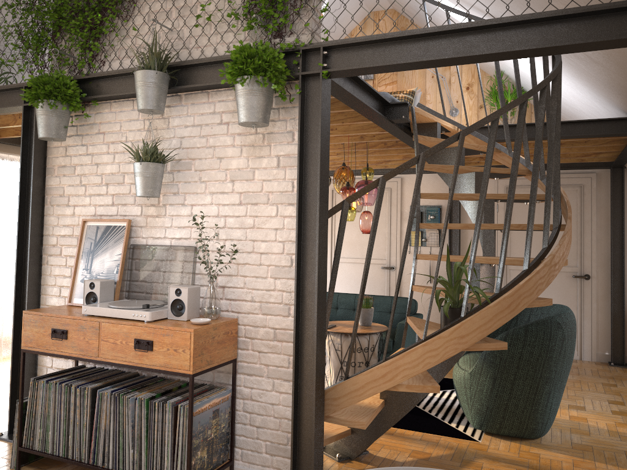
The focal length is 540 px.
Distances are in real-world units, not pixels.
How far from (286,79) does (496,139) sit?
103 inches

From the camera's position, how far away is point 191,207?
3.39 m

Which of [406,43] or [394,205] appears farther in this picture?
[394,205]

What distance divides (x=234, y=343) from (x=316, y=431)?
67cm

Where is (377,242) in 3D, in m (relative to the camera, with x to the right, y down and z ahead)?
(0.92, 0.44, 7.79)

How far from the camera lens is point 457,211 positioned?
23.9 feet

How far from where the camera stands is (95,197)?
3721mm

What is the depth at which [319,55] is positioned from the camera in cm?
303

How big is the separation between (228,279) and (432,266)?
4744mm

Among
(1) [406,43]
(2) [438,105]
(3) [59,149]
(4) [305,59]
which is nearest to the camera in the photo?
(1) [406,43]

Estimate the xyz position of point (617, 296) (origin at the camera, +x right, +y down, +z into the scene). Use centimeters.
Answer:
(363, 101, 647)

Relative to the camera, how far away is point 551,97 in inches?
138

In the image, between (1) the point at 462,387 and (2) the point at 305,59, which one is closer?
(2) the point at 305,59

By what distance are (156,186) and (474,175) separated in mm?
2407

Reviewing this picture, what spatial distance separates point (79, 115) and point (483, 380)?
11.4 feet

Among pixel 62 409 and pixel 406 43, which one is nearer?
pixel 406 43

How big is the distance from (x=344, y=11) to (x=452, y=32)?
5.22 meters

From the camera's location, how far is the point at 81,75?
3.77m

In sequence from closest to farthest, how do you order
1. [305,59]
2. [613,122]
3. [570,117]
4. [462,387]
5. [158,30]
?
[305,59]
[158,30]
[462,387]
[613,122]
[570,117]

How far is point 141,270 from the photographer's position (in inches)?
138

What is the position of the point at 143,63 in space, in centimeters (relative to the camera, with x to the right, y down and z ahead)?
(-105, -92, 334)

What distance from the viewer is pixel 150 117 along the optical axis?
356 centimetres

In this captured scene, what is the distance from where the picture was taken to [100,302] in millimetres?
3303
